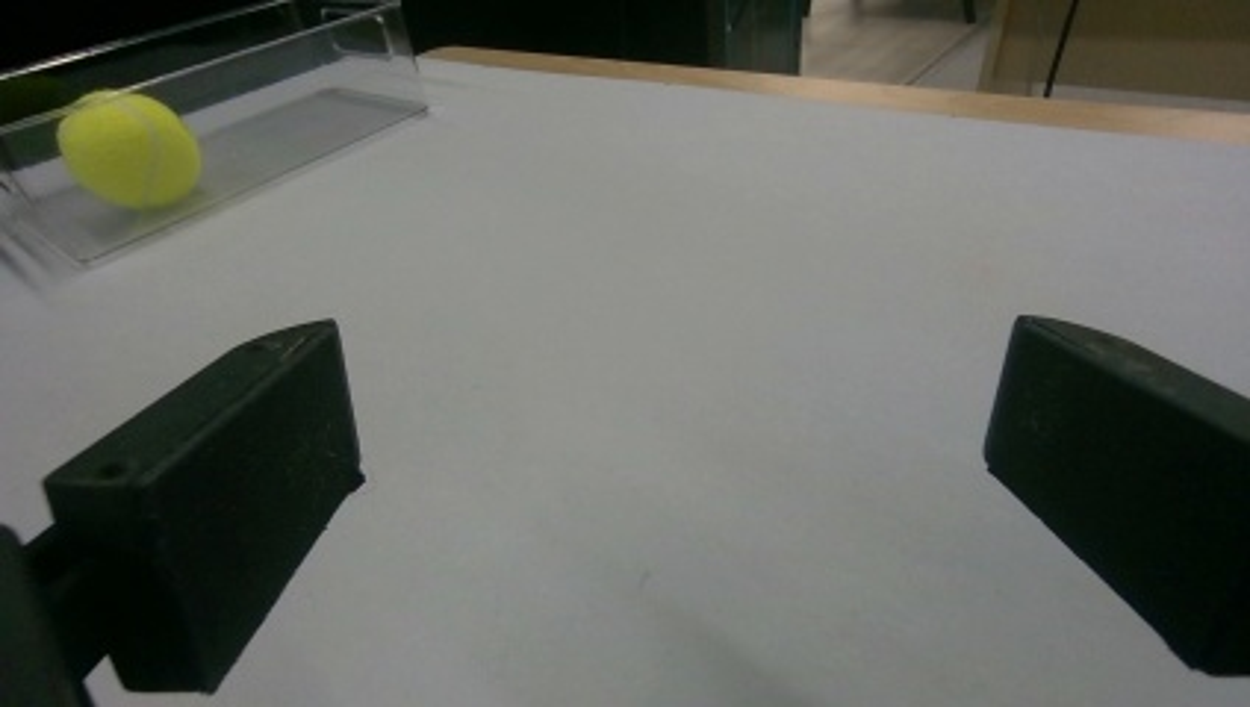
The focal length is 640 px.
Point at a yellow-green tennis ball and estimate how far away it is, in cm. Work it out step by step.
Position in the image: (128, 142)
Edge pixels: (88, 191), (169, 110)
Span in pixels = sqrt((169 - 88)^2 + (191 - 110)^2) = 115 px
Real span: about 6.3 cm
Distance from the camera = focal length * real span / span in pixels = 640 * 6.3 / 115 = 35.1 cm
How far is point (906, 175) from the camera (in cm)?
30.4
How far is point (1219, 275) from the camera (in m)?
0.217
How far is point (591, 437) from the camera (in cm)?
20.8
